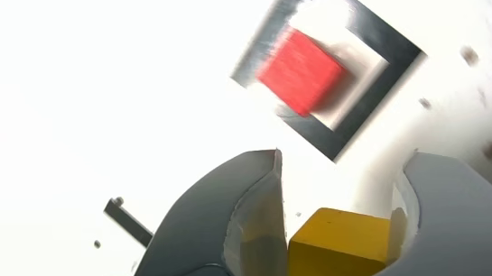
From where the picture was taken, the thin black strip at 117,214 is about 350 mm away.
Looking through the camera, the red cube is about 220 mm away.
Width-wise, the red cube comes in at 41 mm.
